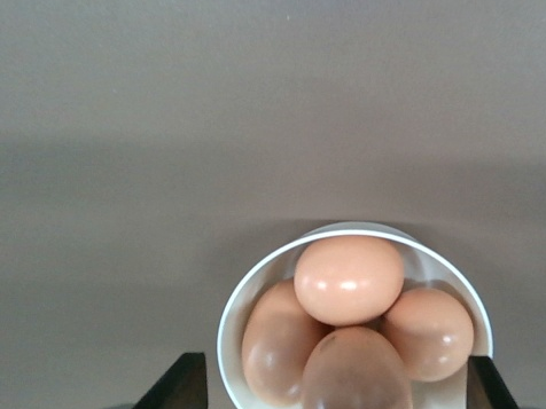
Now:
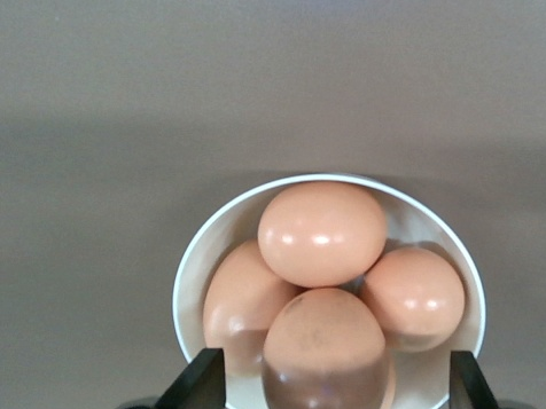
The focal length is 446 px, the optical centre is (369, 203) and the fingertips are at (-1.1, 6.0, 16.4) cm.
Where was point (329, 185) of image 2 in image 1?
[355, 238]
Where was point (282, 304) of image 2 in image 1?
[316, 340]
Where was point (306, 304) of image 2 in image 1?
[339, 341]
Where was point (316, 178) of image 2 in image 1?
[343, 233]
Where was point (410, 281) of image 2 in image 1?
[426, 319]
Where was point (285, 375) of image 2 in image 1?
[323, 405]
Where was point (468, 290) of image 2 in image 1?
[476, 324]
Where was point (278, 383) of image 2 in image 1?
out of view
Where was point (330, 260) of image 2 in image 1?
[358, 303]
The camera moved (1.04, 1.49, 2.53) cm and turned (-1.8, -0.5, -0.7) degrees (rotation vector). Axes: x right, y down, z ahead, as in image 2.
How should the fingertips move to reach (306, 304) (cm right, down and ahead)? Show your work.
Same point in image 1: (339, 341)
Lens distortion: small
Without the rotation = (339, 341) rotated by (1.8, 0.5, 0.7) degrees = (342, 325)
Parallax in x = 342 − 306 = 36 px
Pixels from centre = 342 − 369 = -27 px
Depth = (focal length × move right − pixels from centre × move ahead) / parallax = (446 × 1.04 − (-27) × 2.53) / 36 = (463.84 − (-68.31)) / 36 = 532.15 / 36 = 14.8 cm
Right of the camera = (x − centre x) × depth / focal length = (306 − 369) × 14.8 / 446 = -2.1 cm
Down from the camera = (y − centre y) × depth / focal length = (304 − 203) × 14.8 / 446 = 3.4 cm
Offset = (right, down, depth) − fingertips = (-2.1, 3.4, 14.8) − (-1.1, 6.0, 16.4) = (-1.0, -2.6, -1.6) cm
Between the fingers? no
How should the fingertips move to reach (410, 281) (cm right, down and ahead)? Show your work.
Same point in image 1: (426, 319)
Lens distortion: small
Without the rotation = (426, 319) rotated by (1.8, 0.5, 0.7) degrees = (428, 305)
Parallax in y = 305 − 281 = 24 px
Pixels from centre = 305 − 203 = 102 px
Depth = (focal length × move down − pixels from centre × move ahead) / parallax = (446 × 1.49 − 102 × 2.53) / 24 = (664.54 − 258.06) / 24 = 406.48 / 24 = 16.9 cm
Right of the camera = (x − centre x) × depth / focal length = (410 − 369) × 16.9 / 446 = 1.6 cm
Down from the camera = (y − centre y) × depth / focal length = (281 − 203) × 16.9 / 446 = 3.0 cm
Offset = (right, down, depth) − fingertips = (1.6, 3.0, 16.9) − (-1.1, 6.0, 16.4) = (2.7, -3.0, 0.5) cm
Between the fingers? no
